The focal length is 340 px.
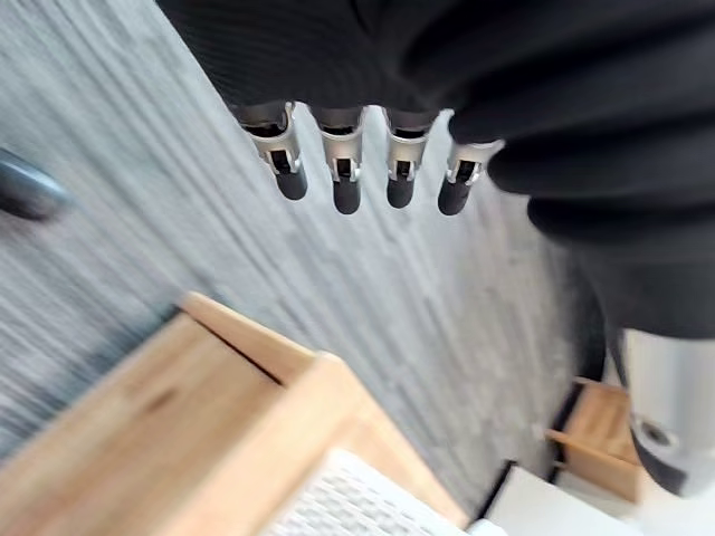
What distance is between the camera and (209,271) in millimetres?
580

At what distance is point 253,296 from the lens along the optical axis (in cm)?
64.2

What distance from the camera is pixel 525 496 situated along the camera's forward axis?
1.39 metres

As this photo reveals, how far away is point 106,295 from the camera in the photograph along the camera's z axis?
49.0cm

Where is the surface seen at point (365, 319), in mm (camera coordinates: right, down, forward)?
(-3, 106, 850)

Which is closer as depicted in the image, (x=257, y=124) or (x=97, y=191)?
(x=257, y=124)

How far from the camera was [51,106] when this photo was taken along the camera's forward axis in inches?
16.95

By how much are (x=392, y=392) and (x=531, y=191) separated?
93.6 cm

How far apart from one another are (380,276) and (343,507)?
2.153 feet

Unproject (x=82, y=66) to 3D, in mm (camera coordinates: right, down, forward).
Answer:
(-381, -284, 445)

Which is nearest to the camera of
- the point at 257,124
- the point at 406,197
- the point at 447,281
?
the point at 257,124

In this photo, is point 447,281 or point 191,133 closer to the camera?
point 191,133

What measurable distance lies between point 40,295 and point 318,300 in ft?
1.47

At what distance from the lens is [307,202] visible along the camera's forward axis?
2.296ft

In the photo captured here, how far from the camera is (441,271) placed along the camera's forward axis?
1.00 meters

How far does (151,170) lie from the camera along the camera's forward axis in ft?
1.67

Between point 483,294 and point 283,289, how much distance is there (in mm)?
738

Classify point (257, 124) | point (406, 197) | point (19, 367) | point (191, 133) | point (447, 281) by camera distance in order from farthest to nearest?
1. point (447, 281)
2. point (191, 133)
3. point (19, 367)
4. point (406, 197)
5. point (257, 124)

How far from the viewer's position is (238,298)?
622 mm

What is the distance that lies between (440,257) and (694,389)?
2.998 ft

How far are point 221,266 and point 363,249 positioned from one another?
1.112 feet

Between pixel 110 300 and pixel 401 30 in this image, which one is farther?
pixel 110 300

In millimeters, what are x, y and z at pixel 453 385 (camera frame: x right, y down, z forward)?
(284, 355, 1111)
